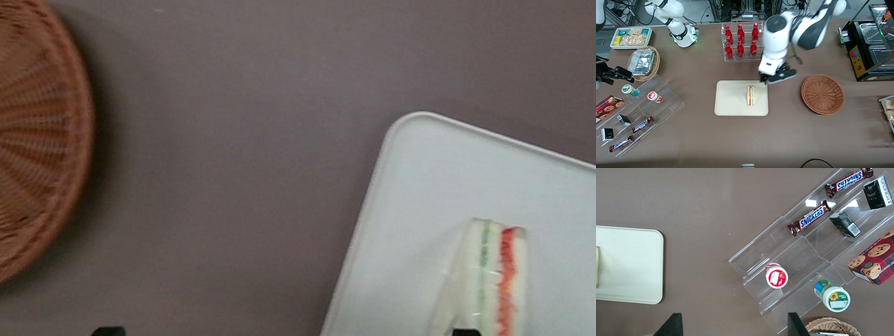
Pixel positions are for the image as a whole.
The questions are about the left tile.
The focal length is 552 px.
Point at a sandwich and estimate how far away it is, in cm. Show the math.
Pixel: (490, 295)
Endpoints: (436, 297), (522, 308)
Apparent size = √((522 − 436)² + (308 − 297)²) = 87 px
True size ≈ 7.5 cm
Distance = focal length × true size ÷ apparent size = 552 × 7.5 ÷ 87 = 47.6 cm
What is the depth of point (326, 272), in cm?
50.1
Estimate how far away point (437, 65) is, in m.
0.499
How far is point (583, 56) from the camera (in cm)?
49.2
